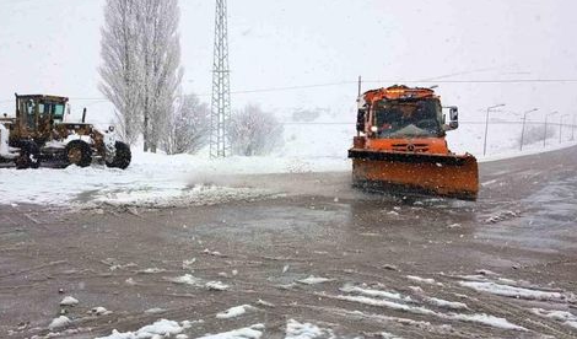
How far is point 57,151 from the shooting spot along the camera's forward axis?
16.6 meters

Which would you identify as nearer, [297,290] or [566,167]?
[297,290]

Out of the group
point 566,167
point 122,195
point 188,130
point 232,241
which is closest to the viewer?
point 232,241

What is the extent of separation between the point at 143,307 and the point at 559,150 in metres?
50.5

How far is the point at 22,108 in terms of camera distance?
679 inches

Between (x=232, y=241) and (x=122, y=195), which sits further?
(x=122, y=195)

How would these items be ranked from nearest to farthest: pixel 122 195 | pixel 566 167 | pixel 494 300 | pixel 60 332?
pixel 60 332 < pixel 494 300 < pixel 122 195 < pixel 566 167

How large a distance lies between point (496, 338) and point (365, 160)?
28.2 feet

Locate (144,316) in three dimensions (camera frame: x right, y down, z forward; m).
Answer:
(-1.14, 1.16, 4.19)

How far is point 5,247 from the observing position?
645 centimetres

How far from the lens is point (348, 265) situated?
19.0 ft

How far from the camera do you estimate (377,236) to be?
295 inches

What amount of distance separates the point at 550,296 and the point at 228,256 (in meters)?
3.35

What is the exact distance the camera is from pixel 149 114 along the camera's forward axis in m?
28.2

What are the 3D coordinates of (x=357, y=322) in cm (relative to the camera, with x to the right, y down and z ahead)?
(53, 118, 411)

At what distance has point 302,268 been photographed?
18.7 feet

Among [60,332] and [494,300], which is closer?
[60,332]

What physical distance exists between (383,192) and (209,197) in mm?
4012

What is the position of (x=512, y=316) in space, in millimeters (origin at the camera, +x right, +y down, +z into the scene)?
(1808, 1183, 4302)

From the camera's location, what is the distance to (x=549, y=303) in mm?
4657

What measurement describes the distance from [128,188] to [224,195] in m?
2.64

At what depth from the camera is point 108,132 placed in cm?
1739

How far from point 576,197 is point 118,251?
37.6ft
